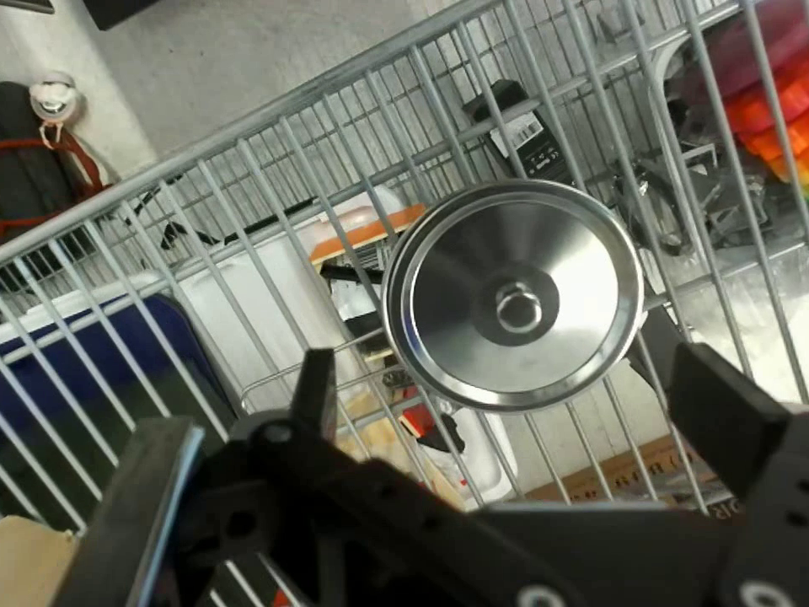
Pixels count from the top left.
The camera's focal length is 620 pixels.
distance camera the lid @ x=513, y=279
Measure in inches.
10.0 inches
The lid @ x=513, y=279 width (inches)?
4.1 inches
